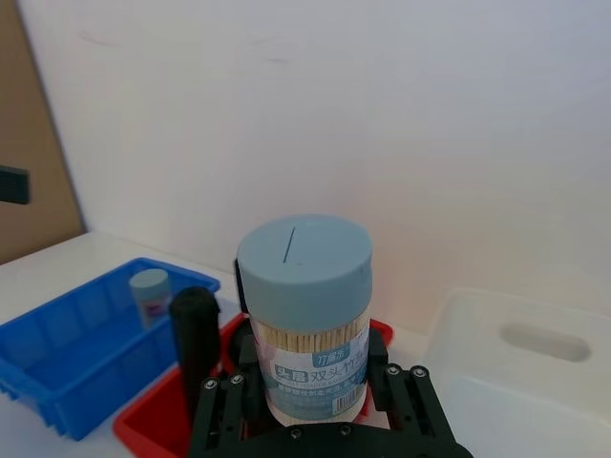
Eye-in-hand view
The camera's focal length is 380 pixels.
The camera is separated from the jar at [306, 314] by 4.6 inches.
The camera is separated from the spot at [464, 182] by 16.5 inches.
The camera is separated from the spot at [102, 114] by 27.6 inches.
